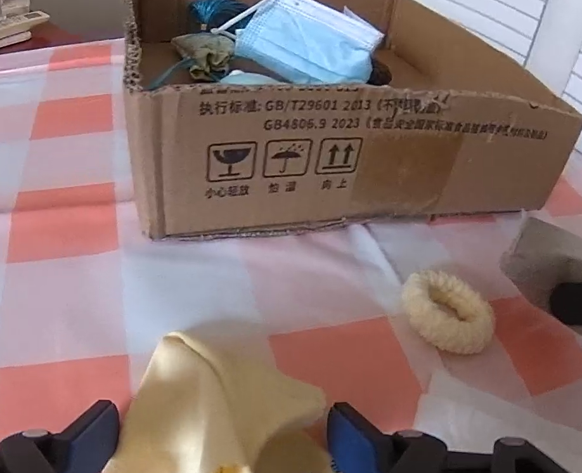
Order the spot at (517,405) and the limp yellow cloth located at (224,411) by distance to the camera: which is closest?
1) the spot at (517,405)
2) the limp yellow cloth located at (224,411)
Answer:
2
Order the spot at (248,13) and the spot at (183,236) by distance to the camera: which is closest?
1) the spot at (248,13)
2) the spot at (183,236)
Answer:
2
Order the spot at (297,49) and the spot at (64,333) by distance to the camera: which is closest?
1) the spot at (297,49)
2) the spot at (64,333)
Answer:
2
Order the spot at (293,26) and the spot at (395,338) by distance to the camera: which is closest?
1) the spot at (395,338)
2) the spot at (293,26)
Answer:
1
